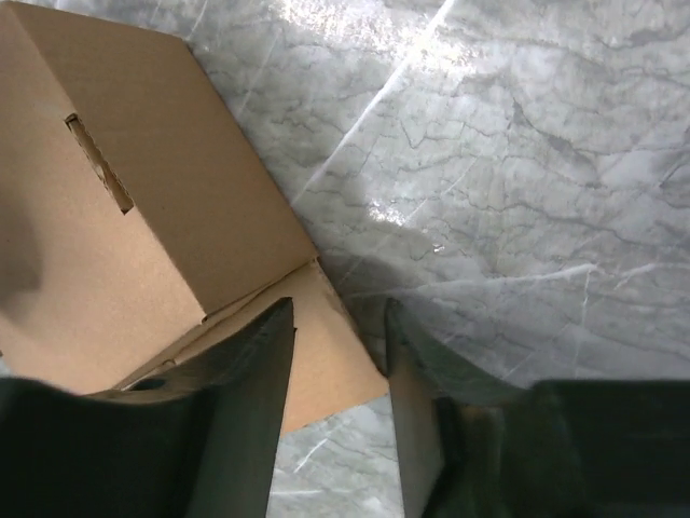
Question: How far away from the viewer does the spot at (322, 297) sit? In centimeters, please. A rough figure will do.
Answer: The spot at (322, 297) sits about 16 centimeters away.

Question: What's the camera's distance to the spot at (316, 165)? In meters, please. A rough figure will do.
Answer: The spot at (316, 165) sits about 0.15 meters away.

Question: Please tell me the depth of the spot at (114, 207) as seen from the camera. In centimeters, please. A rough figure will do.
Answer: That's 11 centimeters.

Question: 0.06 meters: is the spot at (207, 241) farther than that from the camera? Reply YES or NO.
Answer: YES

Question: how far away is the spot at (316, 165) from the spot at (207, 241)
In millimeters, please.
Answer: Just about 52 millimeters.

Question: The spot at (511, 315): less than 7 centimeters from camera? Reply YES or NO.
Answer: NO

